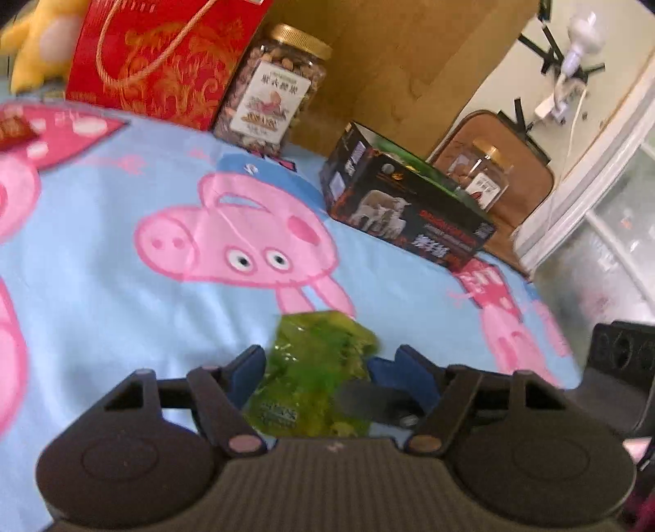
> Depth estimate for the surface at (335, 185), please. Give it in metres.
0.310 metres
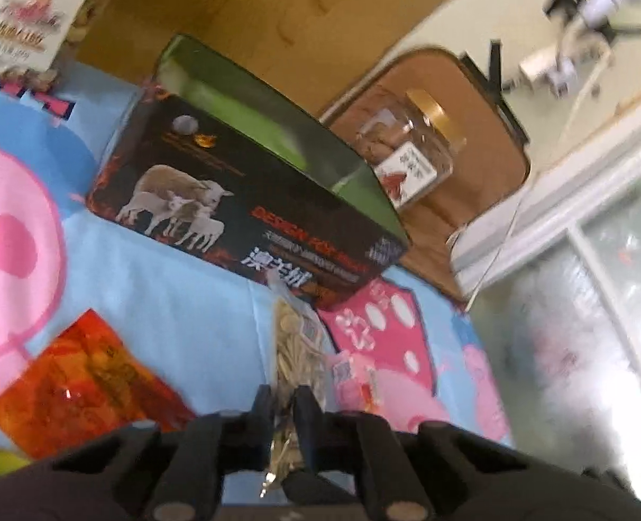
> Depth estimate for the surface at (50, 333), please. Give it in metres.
0.134 metres
